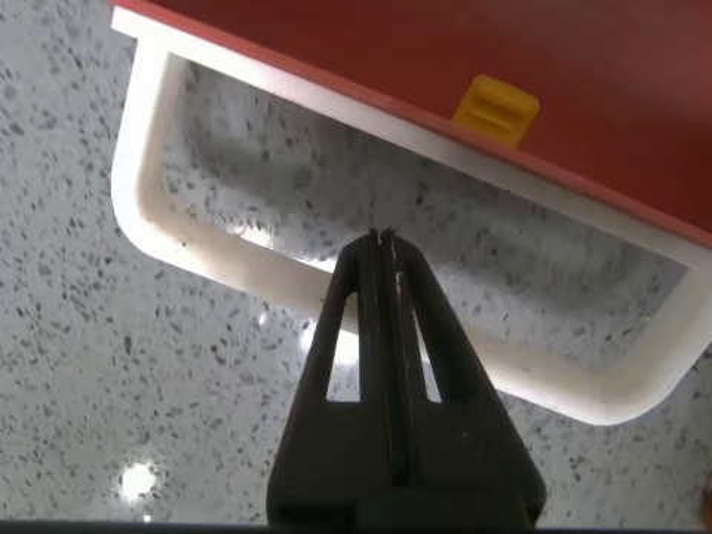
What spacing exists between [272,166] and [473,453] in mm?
108

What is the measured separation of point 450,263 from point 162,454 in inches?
5.42

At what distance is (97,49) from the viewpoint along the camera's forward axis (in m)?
0.14

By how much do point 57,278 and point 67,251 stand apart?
1.2cm

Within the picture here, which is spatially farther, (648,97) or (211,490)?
(211,490)

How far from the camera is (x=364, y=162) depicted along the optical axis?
5.87 inches

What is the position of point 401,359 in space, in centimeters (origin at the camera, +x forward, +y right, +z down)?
(8.7, 0.8, 1.7)

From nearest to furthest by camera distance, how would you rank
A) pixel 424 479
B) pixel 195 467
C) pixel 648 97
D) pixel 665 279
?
pixel 424 479
pixel 648 97
pixel 665 279
pixel 195 467

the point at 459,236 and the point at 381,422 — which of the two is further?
the point at 459,236

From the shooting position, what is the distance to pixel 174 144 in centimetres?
14.9

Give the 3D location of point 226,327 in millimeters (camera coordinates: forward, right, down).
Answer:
(170, -46, 21)

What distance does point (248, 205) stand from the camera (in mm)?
155

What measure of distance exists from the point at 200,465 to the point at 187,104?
0.14 metres

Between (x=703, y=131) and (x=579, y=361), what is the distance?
81mm

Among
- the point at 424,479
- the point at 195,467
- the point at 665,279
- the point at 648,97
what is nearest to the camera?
the point at 424,479

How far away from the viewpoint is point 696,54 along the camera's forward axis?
5.18 inches

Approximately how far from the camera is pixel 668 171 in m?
0.14

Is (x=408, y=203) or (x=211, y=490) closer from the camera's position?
(x=408, y=203)

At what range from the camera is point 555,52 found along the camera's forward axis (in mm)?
133

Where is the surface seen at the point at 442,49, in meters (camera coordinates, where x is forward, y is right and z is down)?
(0.132, 0.024, -0.059)

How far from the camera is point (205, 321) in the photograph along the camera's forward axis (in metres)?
0.17

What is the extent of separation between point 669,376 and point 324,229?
0.384ft

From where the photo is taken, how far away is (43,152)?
0.15 m
